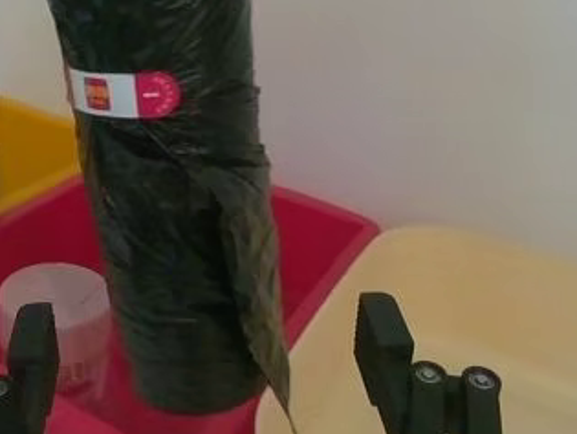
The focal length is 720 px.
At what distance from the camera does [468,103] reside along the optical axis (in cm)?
45.2

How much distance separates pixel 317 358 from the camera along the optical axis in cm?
35.1

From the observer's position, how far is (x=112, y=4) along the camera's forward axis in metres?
0.146

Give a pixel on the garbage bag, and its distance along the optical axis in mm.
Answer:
(152, 86), 152 mm

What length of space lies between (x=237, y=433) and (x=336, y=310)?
0.110 m

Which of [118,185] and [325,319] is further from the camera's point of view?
[325,319]

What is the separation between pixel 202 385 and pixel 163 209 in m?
0.048

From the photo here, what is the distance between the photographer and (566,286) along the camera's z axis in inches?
16.70

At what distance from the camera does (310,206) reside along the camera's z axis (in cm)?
43.6

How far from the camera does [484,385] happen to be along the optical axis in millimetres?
154

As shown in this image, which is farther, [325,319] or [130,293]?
[325,319]

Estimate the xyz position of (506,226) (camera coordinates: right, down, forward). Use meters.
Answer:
(0.132, 0.005, 0.472)

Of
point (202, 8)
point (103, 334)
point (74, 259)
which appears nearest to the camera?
point (202, 8)

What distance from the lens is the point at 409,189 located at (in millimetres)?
486

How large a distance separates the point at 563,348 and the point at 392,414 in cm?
30.8

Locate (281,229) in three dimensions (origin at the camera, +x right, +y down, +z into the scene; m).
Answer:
(-0.006, 0.007, 0.443)

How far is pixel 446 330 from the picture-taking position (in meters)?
0.447

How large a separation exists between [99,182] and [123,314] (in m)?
0.035
